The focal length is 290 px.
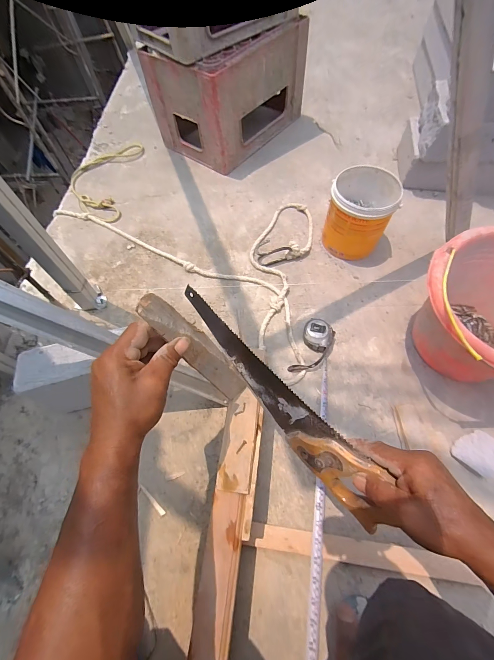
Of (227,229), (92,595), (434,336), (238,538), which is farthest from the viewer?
(227,229)

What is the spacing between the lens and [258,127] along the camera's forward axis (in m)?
1.05

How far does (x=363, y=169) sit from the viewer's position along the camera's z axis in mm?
718

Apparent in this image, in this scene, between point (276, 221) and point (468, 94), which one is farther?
point (276, 221)

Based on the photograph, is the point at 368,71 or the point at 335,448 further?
the point at 368,71

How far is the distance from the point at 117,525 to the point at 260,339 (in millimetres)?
477

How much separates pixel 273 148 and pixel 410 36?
1.20 m

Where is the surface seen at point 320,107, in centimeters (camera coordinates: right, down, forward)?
(29.1, -88.0, 115.8)

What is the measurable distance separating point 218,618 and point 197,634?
31mm

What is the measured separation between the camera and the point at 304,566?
487 mm

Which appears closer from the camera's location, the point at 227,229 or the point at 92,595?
the point at 92,595

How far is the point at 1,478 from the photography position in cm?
57.1

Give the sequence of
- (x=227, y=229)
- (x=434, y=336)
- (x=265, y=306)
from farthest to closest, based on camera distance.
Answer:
(x=227, y=229), (x=265, y=306), (x=434, y=336)

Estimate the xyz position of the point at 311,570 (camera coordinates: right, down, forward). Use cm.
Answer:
(10.4, 38.5, 46.9)

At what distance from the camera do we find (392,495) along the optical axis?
0.933 feet

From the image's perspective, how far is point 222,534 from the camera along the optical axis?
410mm

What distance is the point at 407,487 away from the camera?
0.918ft

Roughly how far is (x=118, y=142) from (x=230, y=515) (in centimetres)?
128.4

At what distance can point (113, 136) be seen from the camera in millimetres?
1129

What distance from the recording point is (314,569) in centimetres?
47.0

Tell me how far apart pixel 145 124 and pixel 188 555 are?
1.38 meters

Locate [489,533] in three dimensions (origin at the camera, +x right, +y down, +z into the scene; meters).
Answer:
(0.204, 0.171, 0.246)

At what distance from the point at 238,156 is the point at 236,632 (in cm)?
115.8
